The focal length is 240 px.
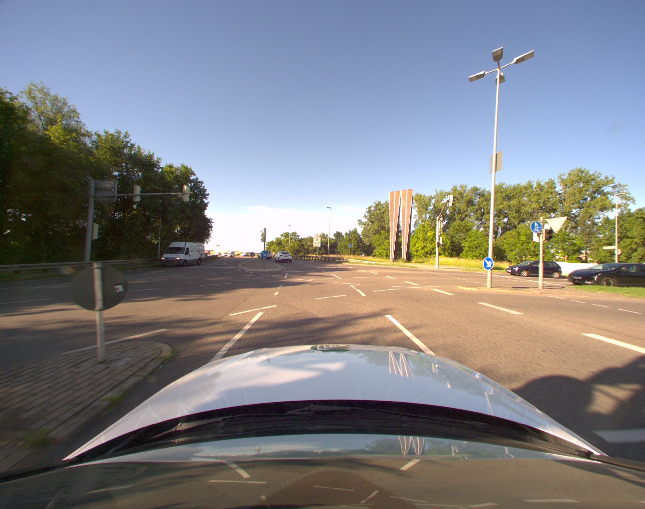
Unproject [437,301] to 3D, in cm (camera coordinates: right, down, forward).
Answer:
(357, 156, 780)

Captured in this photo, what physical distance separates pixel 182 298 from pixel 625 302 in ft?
49.8

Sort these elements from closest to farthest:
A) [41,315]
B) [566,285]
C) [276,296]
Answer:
[41,315] → [276,296] → [566,285]

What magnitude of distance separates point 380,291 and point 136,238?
2961cm

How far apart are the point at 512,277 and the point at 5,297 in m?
27.5

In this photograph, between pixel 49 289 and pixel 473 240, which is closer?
pixel 49 289

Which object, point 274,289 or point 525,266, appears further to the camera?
point 525,266

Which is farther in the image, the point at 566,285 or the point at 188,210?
the point at 188,210

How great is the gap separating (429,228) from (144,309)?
73.1 m

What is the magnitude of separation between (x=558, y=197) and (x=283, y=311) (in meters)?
82.1

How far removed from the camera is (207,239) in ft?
156

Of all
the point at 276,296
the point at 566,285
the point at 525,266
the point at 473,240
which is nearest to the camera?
the point at 276,296

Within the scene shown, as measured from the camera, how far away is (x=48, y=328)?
4.68 m

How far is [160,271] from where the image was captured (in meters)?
19.1

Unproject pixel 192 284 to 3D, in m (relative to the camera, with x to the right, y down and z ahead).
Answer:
(-6.42, 1.47, 11.49)

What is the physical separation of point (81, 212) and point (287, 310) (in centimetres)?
2300

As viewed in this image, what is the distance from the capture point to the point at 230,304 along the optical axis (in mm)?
7290

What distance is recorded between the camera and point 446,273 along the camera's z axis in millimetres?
20733

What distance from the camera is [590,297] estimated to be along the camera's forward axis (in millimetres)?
9264

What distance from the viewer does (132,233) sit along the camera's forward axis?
25.3 meters

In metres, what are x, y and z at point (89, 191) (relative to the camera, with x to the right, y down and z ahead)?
(-18.25, -4.64, 18.53)

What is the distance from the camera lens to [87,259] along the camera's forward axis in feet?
55.7

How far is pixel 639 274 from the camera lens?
13523 mm
